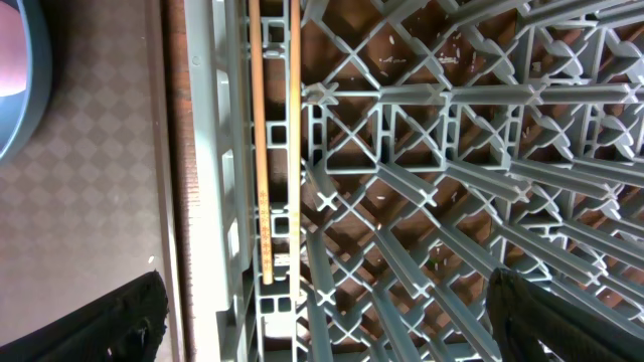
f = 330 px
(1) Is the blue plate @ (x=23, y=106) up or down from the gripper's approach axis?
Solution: up
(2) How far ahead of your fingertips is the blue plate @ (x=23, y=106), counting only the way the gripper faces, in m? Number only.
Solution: 0.102
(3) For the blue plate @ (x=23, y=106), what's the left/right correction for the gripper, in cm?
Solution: left by 16.0
